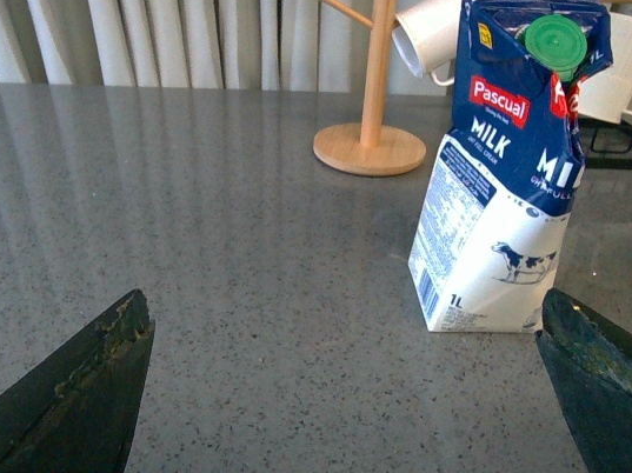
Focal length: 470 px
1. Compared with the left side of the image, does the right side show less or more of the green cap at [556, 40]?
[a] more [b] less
a
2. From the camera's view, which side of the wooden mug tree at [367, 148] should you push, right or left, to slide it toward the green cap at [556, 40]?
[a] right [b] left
b
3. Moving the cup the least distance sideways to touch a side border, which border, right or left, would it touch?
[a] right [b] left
a
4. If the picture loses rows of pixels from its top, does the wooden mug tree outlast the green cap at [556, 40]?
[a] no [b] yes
b
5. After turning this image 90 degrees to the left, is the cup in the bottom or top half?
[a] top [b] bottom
a
